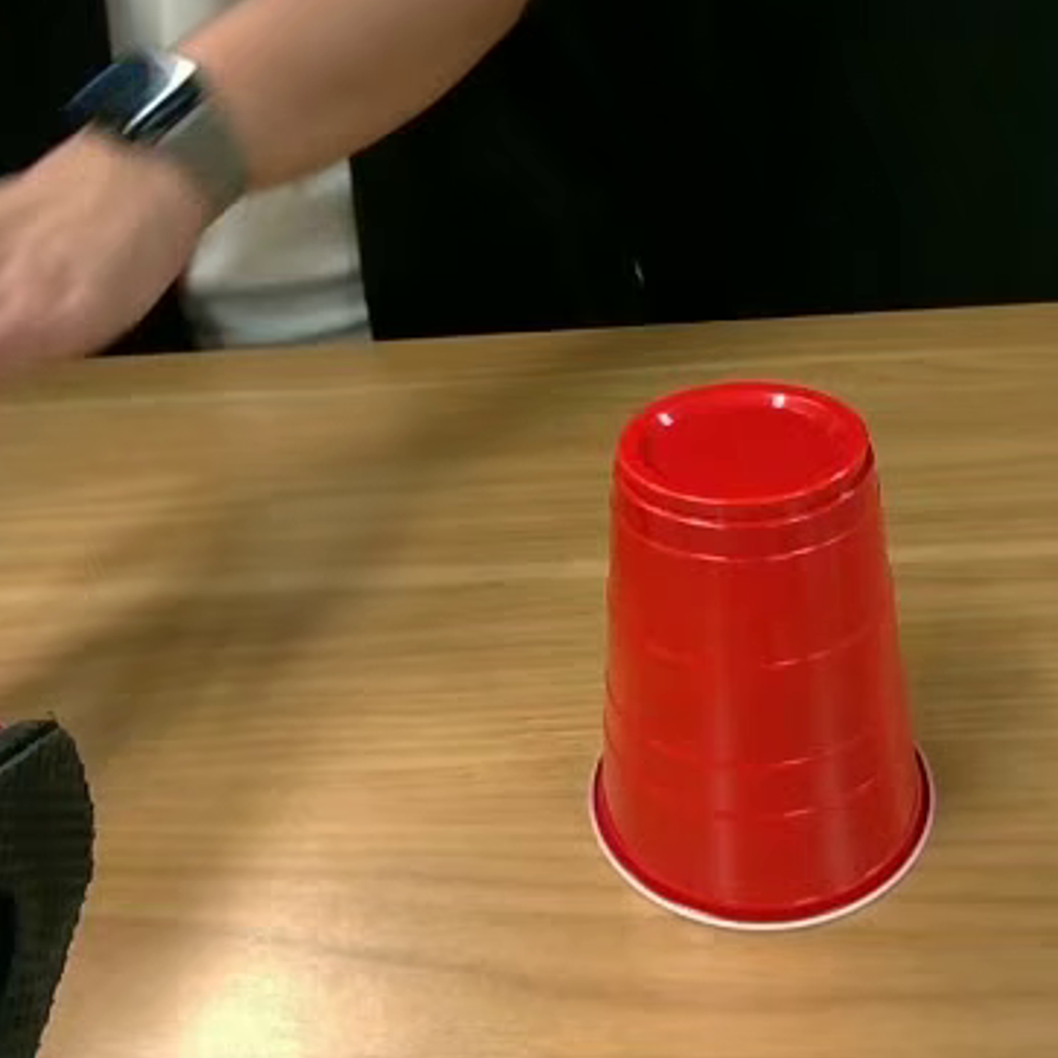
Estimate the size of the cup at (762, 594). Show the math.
Real span ≈ 13.7 cm
Edge pixels: (762, 383), (762, 925)
Apparent span = 925 - 383 = 542 px
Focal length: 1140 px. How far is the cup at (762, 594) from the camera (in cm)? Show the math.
Depth = focal length * real span / apparent span = 1140 * 13.7 / 542 = 28.8 cm
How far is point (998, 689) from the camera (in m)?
0.352
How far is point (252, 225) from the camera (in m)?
0.655
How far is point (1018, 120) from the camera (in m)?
0.783
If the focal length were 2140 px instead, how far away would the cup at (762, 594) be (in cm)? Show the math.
Depth = focal length * real span / apparent span = 2140 * 13.7 / 542 = 54.1 cm
